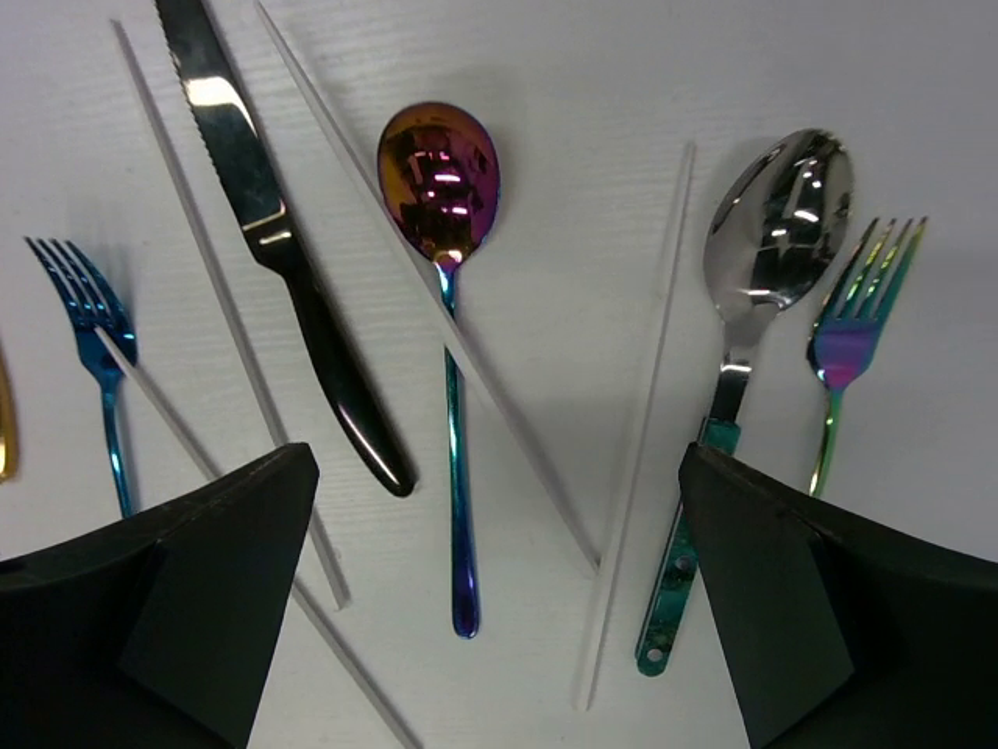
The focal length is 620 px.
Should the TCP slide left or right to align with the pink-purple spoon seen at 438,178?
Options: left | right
left
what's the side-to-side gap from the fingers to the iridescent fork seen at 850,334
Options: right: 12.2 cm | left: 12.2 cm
right: 12.2 cm
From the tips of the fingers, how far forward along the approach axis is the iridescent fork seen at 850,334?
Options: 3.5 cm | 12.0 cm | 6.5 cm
6.5 cm
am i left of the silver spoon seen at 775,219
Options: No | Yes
Yes
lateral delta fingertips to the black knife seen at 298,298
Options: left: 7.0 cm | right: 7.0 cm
left: 7.0 cm
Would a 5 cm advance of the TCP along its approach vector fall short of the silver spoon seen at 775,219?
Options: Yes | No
Yes
